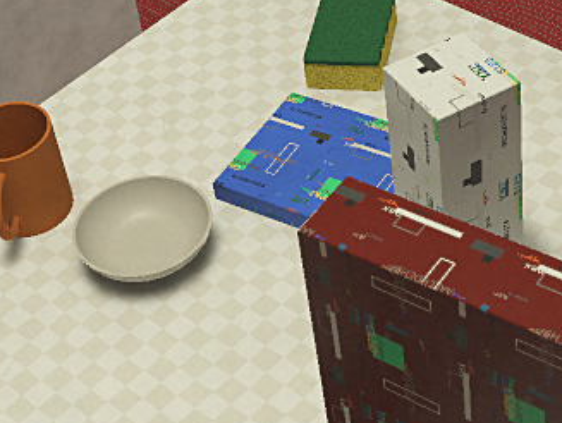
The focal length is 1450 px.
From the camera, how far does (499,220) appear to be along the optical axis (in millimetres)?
1103

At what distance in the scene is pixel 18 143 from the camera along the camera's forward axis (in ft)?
4.208

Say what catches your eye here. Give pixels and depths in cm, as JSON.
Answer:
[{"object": "box", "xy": [458, 134], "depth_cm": 102.2}]

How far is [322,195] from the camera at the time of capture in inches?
48.25

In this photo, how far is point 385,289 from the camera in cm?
80.4

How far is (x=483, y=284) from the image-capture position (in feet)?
2.541

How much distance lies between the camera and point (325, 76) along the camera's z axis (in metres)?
1.341
